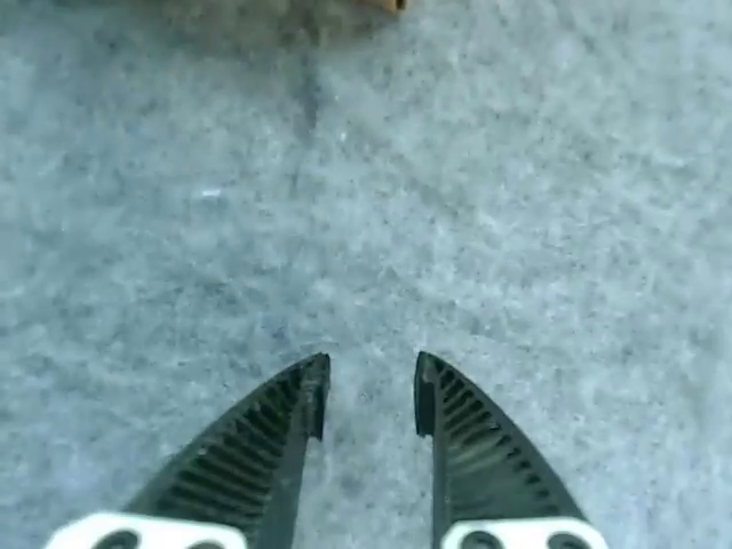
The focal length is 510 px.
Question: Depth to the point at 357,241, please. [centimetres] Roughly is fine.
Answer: 14

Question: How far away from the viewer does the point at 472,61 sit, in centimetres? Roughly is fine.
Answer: 14

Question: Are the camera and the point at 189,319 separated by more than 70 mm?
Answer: yep

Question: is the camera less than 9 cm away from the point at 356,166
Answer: nope

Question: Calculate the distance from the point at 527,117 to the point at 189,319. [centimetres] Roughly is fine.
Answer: 11

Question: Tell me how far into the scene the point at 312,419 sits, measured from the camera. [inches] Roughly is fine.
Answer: 4

